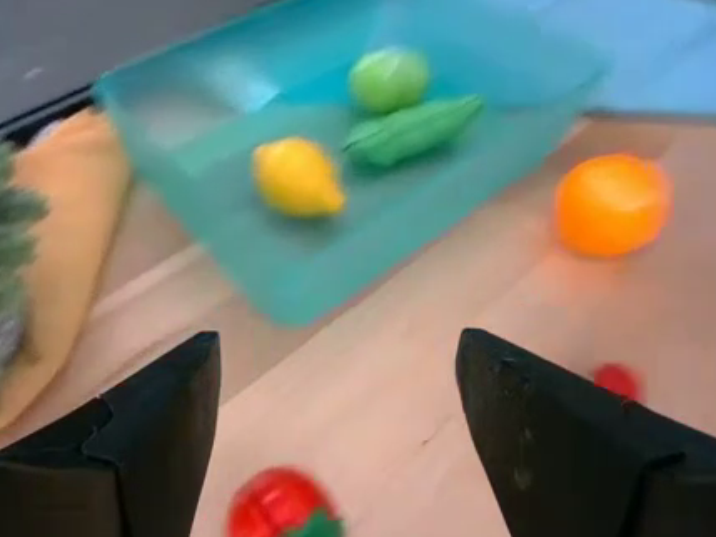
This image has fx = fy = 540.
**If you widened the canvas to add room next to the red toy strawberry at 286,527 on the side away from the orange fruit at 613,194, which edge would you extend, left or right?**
Left.

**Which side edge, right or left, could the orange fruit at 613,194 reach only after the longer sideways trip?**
Left.

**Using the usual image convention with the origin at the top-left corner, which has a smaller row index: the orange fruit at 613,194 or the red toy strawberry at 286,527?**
The orange fruit.

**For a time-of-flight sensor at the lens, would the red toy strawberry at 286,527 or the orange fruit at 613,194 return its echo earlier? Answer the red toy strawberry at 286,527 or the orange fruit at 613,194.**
The red toy strawberry.

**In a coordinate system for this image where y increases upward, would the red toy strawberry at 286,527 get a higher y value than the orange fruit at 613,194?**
No.

